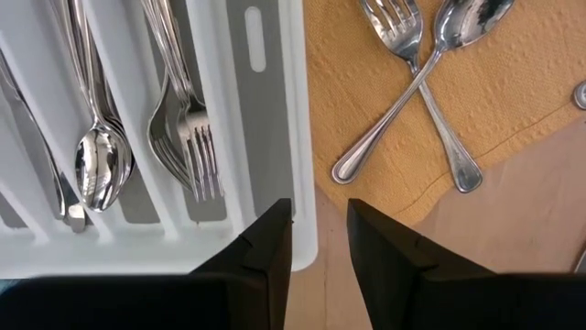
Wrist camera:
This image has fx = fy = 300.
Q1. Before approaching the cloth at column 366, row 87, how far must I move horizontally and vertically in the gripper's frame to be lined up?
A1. It's 0.044 m to the right and 0.032 m up.

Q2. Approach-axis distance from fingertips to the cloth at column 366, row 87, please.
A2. Close to 0.126 m.

